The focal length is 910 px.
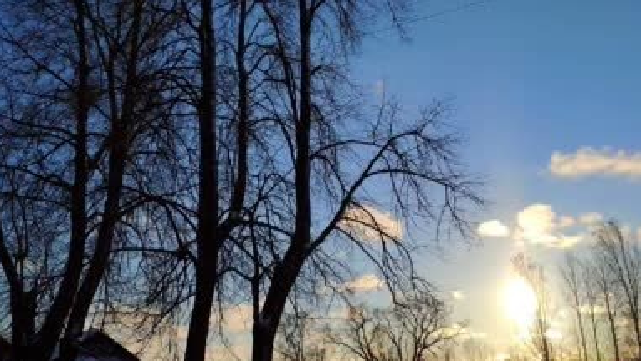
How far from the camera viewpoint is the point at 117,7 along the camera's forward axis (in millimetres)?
7977

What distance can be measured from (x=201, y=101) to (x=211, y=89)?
13 cm

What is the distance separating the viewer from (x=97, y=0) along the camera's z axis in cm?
816

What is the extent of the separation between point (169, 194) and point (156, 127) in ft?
1.97

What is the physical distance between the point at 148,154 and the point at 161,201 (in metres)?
0.41

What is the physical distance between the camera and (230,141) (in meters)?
7.82

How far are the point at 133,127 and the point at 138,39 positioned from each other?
0.80 meters

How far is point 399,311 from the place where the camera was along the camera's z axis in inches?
296

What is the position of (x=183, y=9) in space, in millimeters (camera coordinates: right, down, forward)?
(-1172, -1465, 7675)

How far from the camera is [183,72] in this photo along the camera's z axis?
25.2 feet

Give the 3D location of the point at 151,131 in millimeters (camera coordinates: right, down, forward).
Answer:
(-1413, -416, 7579)

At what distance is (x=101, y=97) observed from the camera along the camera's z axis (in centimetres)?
777

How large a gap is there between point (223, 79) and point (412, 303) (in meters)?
2.47

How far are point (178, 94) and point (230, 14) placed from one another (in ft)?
2.70

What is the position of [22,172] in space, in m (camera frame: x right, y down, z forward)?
(-2.65, -0.07, 8.10)

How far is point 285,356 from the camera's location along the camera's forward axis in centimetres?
804

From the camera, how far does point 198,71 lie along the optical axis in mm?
7751

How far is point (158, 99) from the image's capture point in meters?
7.60
